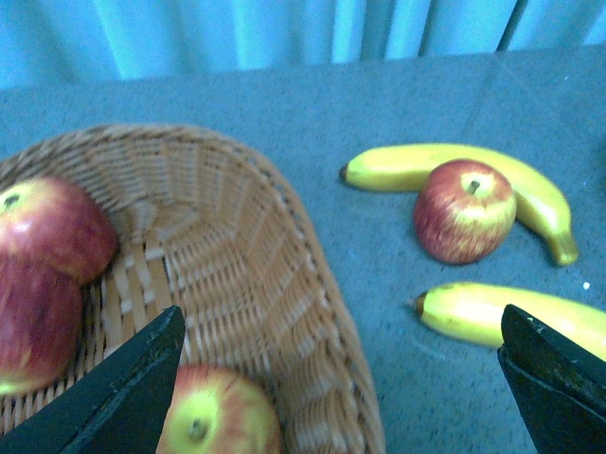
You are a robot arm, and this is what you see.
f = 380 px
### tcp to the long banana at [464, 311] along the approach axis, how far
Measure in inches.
3.9 in forward.

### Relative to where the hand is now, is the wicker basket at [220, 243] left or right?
Looks like left.

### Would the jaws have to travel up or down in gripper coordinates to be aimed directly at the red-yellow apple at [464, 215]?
You'd move down.

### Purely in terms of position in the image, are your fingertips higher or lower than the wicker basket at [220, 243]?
In the image, the fingertips appear lower than the wicker basket at [220, 243].

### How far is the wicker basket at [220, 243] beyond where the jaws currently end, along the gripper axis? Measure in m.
0.162 m ahead.

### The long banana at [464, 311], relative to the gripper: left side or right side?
Going by the photo, right.

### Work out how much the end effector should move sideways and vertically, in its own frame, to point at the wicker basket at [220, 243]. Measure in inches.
Move 2.8 in left and 3.1 in down.

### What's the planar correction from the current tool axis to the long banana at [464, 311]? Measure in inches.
It's 3.6 in right and 3.5 in down in the gripper's frame.

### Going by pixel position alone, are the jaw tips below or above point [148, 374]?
The jaw tips appear above point [148, 374] in the picture.

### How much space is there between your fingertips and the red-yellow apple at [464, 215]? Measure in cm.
Estimated at 17.6 cm.

